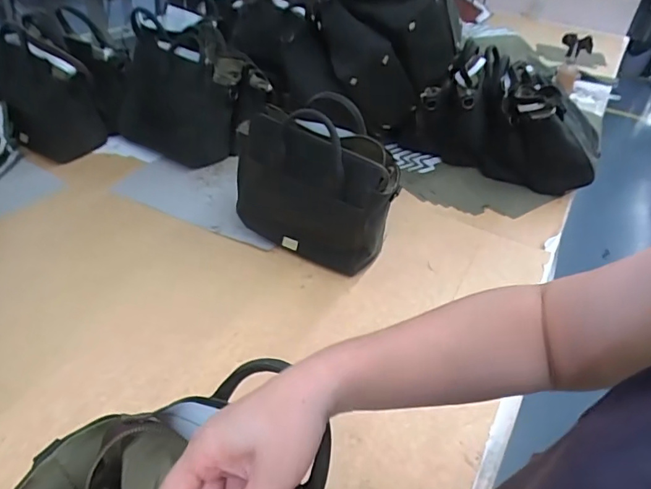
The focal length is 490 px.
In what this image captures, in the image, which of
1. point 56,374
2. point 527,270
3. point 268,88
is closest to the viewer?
point 56,374

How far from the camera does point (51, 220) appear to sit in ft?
2.822

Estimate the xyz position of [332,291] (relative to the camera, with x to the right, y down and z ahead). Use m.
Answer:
(0.011, 0.073, 0.760)

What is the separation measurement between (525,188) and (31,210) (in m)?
0.974

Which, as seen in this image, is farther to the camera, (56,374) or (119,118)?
(119,118)

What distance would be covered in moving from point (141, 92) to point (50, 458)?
2.596ft

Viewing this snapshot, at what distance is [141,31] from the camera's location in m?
1.131

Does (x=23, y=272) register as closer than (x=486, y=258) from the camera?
Yes

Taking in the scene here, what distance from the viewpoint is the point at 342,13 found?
940 millimetres

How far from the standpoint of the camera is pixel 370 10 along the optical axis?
0.904m

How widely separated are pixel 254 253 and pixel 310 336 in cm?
19.9

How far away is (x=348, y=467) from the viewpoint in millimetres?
536

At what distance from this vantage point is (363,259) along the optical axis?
2.536ft

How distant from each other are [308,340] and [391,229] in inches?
12.05

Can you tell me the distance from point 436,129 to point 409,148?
0.288ft

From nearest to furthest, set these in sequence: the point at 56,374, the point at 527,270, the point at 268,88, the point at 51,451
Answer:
1. the point at 51,451
2. the point at 56,374
3. the point at 527,270
4. the point at 268,88

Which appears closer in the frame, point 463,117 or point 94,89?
point 94,89

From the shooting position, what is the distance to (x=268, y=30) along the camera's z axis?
1181 millimetres

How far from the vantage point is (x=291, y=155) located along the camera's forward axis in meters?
0.723

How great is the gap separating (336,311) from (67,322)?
1.244 ft

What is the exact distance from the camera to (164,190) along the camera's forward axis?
898mm

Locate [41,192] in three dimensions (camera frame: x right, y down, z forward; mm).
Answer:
(-529, -97, 909)

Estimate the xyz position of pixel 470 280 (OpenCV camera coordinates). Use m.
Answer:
(0.239, 0.059, 0.804)
